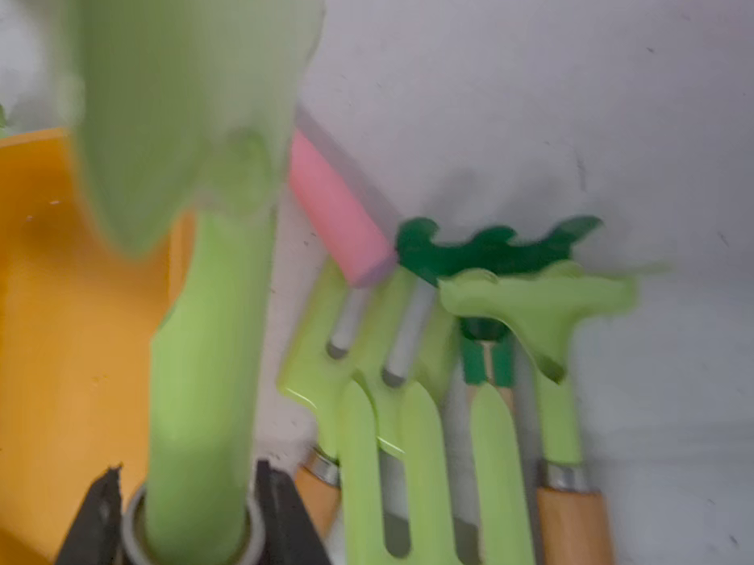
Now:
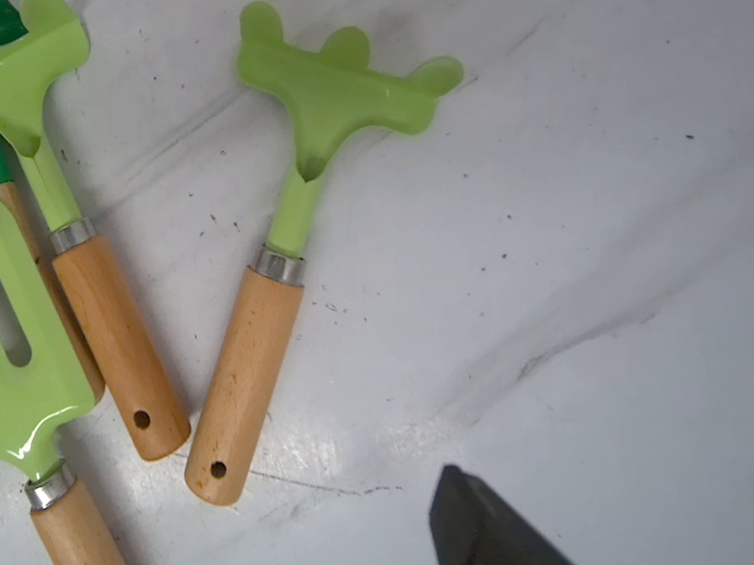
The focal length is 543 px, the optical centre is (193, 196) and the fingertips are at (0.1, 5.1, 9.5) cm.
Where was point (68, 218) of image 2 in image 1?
[571, 459]
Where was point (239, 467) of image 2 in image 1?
out of view
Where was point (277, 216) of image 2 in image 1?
out of view
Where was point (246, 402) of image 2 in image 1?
out of view
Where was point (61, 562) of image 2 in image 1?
out of view
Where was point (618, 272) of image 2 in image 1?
out of view
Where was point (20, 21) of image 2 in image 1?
[568, 248]
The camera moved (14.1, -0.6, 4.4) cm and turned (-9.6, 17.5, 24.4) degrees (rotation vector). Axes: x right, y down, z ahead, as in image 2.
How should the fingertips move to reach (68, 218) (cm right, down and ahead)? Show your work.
Match in image 1: (571, 459)
Lens distortion: small
Corrected for the turn = (571, 459) rotated by (9.6, -17.5, -24.4) degrees = (397, 214)
Parallax in x = 397 - 68 = 329 px
Pixels from centre = 397 - 193 = 204 px
Depth = (focal length · move right - pixels from centre · move ahead) / parallax = (543 · 14.1 - 204 · 4.4) / 329 = (7656.3 - 897.6) / 329 = 6758.7 / 329 = 20.5 cm
Right of the camera = (x - centre x) · depth / focal length = (68 - 193) · 20.5 / 543 = -4.7 cm
Down from the camera = (y - centre y) · depth / focal length = (218 - 196) · 20.5 / 543 = 0.8 cm
From the fingertips = (right, down, depth) - fingertips = (-4.7, 0.8, 20.5) - (0.1, 5.1, 9.5) = (-4.8, -4.3, 11.0) cm
Between the fingers? no
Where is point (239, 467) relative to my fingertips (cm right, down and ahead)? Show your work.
Match in image 1: out of view, so can't triangulate
Depth ≈ 19.4 cm
Right of the camera ≈ 1.6 cm
Down from the camera ≈ 9.0 cm
From the fingertips = (right, down, depth) - fingertips = (1.6, 9.0, 19.4) - (0.1, 5.1, 9.5) = (1.5, 3.9, 9.9) cm
Between the fingers? no
